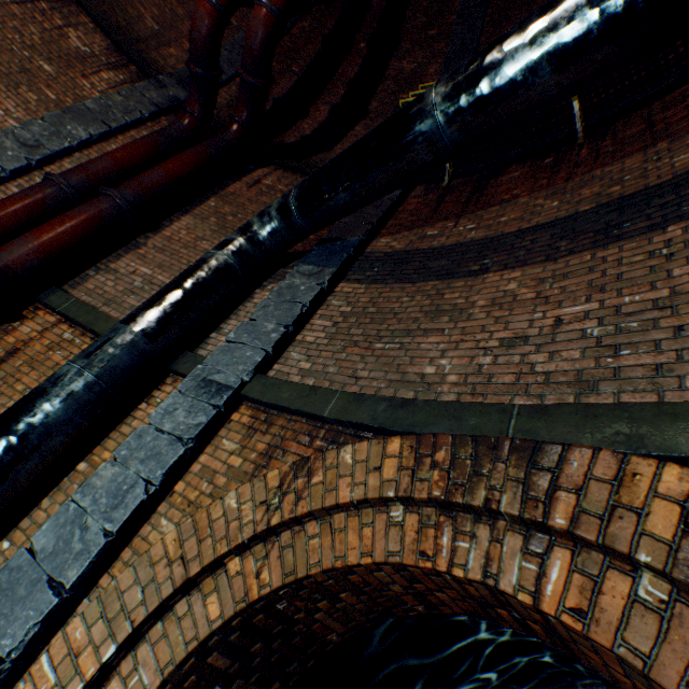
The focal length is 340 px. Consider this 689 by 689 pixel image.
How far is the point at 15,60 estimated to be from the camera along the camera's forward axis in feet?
19.8

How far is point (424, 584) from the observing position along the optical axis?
6.38 ft

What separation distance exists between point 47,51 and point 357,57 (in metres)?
6.62

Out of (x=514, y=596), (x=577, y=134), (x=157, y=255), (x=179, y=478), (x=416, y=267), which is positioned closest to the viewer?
(x=514, y=596)

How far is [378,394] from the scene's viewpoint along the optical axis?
9.31ft

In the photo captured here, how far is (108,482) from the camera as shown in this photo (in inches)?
112

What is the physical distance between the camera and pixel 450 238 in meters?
4.36

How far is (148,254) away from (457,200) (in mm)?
4828

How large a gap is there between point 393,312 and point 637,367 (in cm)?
214

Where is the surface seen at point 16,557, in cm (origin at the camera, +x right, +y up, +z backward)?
(-244, -158, -256)

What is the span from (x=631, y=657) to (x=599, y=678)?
5.14m

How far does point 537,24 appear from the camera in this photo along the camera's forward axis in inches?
90.1

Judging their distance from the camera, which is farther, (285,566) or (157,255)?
(157,255)

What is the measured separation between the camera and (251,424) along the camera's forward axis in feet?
10.4

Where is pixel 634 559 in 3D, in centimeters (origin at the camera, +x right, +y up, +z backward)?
(104, -77, -124)

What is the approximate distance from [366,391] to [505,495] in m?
1.45

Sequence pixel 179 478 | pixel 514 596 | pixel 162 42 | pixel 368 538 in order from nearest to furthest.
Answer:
pixel 514 596, pixel 368 538, pixel 179 478, pixel 162 42

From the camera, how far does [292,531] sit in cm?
225

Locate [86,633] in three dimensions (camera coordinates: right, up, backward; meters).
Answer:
(-1.57, -1.76, -2.10)

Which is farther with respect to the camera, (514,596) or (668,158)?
(668,158)

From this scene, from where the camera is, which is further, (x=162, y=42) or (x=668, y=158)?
(x=162, y=42)

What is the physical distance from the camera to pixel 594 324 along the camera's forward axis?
7.32ft

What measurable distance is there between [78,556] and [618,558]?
3.23 meters
